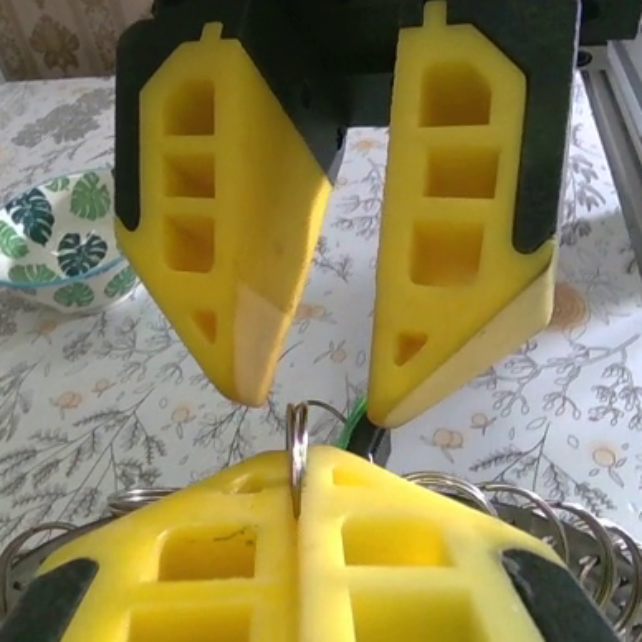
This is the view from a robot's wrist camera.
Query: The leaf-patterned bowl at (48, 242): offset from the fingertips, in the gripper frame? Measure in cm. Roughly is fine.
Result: 17 centimetres to the left, 12 centimetres down, 33 centimetres forward.
